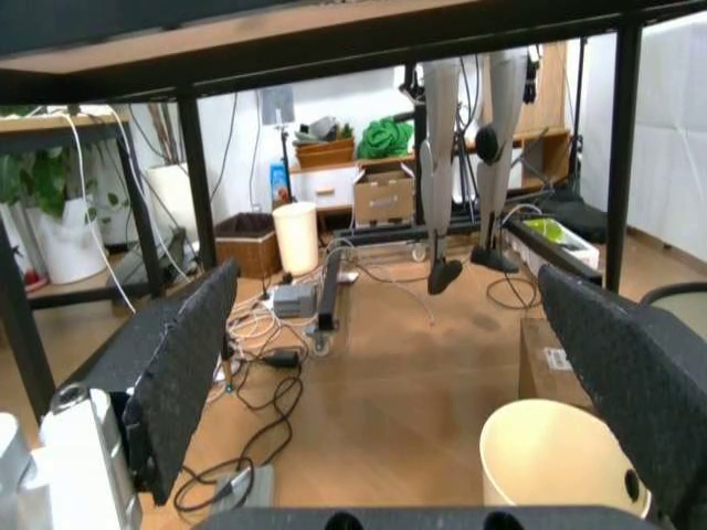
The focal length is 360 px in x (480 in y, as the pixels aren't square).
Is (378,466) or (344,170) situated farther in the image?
(344,170)

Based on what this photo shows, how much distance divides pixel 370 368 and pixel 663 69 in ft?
5.191

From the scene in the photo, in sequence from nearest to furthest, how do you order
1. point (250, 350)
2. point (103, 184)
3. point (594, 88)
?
point (250, 350) → point (594, 88) → point (103, 184)

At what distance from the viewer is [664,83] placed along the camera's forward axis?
1.526 meters

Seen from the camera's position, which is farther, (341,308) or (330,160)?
(330,160)

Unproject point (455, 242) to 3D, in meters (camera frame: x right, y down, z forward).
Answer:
(0.604, -0.106, 2.059)

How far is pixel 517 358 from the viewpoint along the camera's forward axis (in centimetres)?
118.8

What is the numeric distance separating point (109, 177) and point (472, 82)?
2.644m

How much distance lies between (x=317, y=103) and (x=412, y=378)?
1846mm

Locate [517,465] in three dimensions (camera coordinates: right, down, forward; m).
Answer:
(0.303, 0.270, 0.646)

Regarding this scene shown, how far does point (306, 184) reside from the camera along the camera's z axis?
2.367 meters

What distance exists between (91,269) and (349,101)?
1.999m

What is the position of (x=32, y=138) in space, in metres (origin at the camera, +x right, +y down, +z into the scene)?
(-1.000, -0.303, 1.118)

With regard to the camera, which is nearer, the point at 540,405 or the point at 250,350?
the point at 540,405

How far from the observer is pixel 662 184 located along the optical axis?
1607 mm

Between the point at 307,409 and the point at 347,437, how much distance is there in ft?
0.568

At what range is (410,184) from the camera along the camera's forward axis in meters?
2.114

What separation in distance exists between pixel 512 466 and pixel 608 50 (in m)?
1.940

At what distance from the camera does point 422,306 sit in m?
1.560

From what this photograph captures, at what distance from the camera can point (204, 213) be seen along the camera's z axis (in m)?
1.012

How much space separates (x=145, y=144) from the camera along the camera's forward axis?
8.705 ft

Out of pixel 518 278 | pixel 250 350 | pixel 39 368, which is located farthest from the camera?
pixel 518 278

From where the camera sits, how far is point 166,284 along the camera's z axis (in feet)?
6.709
